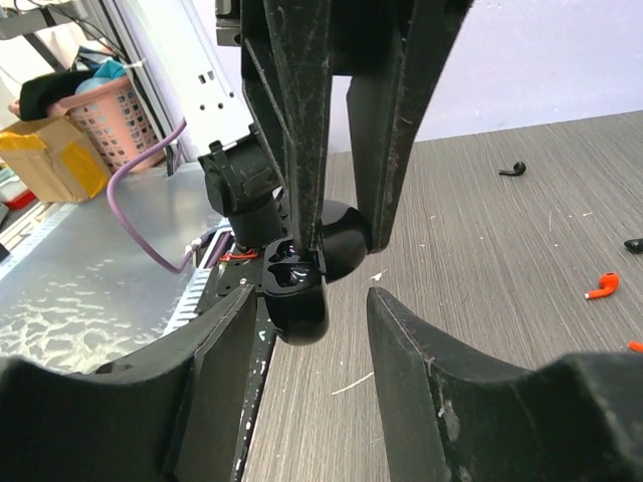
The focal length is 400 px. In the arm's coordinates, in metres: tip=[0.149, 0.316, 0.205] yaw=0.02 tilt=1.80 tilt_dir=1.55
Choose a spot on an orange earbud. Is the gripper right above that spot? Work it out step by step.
Orange earbud: pixel (608, 281)
Going straight down, the gripper lands at: (310, 292)
Gap right in the picture ≈ 0.237 m
Gap up in the picture ≈ 0.150 m
Picture right, in the arm's axes = (cos(yaw), sin(yaw)) = (cos(0.02), sin(0.02)) = (1.000, 0.020)
Picture up, in the arm's axes = (-sin(yaw), cos(yaw)) = (-0.020, 1.000)
Move = gap right × picture right + gap up × picture up = 0.237 × (1.000, 0.020) + 0.150 × (-0.020, 1.000) = (0.234, 0.155) m
Goal = tip + move = (0.149, 0.316) + (0.234, 0.155) = (0.383, 0.471) m
Length of the move = √(0.234² + 0.155²) = 0.281 m
Lined up (within 0.02 m)? 0.281 ≥ 0.02, so no
